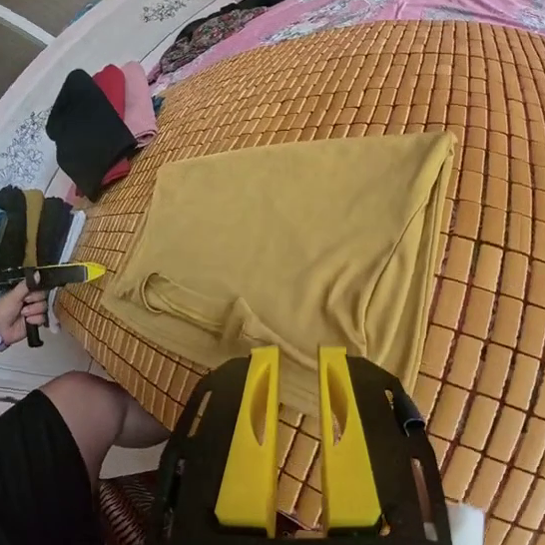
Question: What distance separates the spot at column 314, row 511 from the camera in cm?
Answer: It's 16.2 centimeters away.

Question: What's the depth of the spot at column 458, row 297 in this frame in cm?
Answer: I'd say 18.2 centimeters.

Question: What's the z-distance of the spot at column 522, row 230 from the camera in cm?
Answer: 17.5 centimeters, roughly.

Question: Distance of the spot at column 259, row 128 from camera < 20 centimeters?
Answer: no

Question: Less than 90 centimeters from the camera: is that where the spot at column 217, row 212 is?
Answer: yes

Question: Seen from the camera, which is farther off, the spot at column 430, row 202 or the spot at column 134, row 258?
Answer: The more distant is the spot at column 134, row 258.

